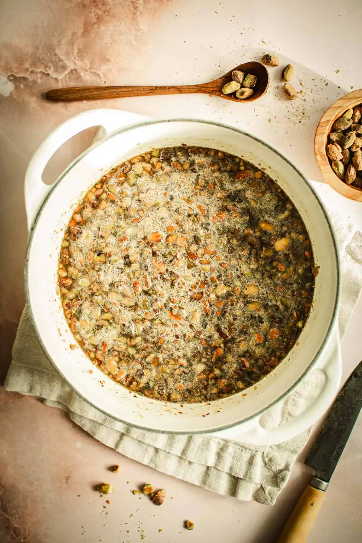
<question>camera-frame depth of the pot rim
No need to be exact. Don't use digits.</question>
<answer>Sixteen inches.</answer>
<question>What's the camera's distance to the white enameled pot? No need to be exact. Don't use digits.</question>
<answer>Eighteen inches.</answer>
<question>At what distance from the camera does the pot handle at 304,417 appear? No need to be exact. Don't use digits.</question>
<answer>Seventeen inches.</answer>
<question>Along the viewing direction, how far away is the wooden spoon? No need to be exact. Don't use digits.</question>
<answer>Nineteen inches.</answer>
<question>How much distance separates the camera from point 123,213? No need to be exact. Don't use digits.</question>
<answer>Eighteen inches.</answer>
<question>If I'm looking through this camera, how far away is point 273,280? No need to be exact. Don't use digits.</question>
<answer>Eighteen inches.</answer>
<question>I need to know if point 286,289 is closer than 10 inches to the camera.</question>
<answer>Nope.</answer>
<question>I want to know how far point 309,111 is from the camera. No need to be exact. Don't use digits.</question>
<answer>Nineteen inches.</answer>
